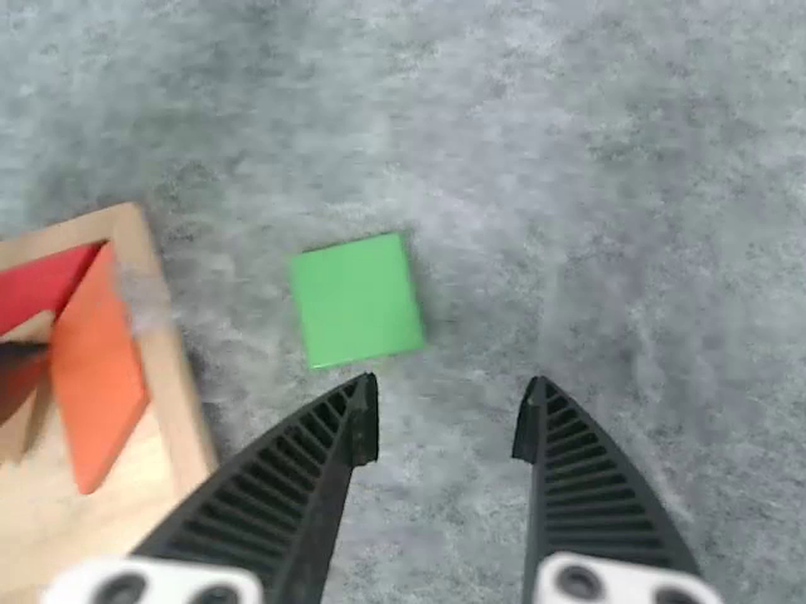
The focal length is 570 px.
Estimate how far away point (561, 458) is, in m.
0.10
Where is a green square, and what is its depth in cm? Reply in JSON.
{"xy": [357, 298], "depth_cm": 17.7}
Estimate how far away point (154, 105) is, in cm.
20.0
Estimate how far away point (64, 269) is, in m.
0.18
